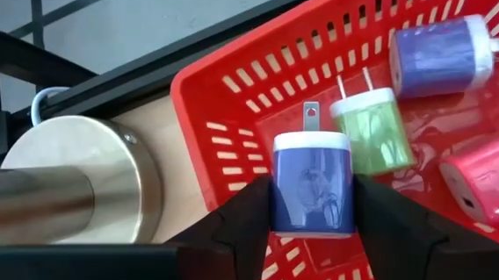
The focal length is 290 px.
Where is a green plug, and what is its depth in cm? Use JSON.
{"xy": [373, 133], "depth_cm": 11.4}
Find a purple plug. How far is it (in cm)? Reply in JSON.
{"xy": [437, 56], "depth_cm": 11.6}
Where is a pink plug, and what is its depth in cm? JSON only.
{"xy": [498, 177], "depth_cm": 9.8}
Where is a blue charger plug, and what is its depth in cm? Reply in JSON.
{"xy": [312, 183], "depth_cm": 9.3}
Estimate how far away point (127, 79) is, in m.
0.160
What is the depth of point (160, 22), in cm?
123.2
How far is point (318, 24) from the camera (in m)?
0.106
